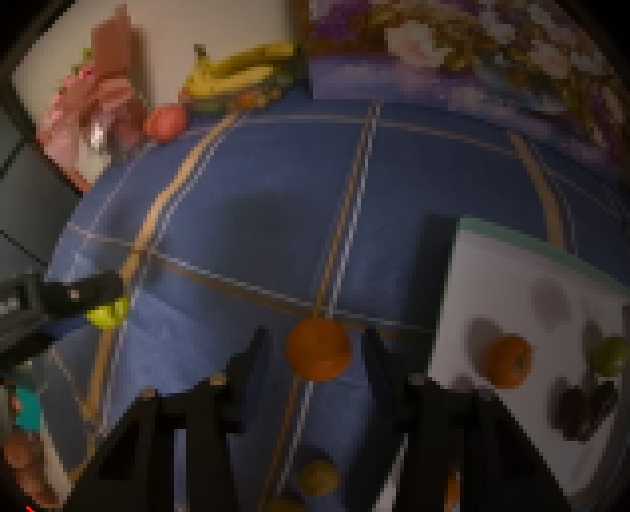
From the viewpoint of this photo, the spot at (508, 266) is 5.7 inches away.
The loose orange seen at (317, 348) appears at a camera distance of 4.9 inches.
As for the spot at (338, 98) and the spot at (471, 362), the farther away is the spot at (338, 98).
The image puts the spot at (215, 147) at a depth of 10.8 inches.
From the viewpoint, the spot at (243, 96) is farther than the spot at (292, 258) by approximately 4.2 inches.
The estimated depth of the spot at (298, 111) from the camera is 10.9 inches.
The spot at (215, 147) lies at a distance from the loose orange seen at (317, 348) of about 11.3 inches.
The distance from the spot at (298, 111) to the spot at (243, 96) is 4.0 inches.
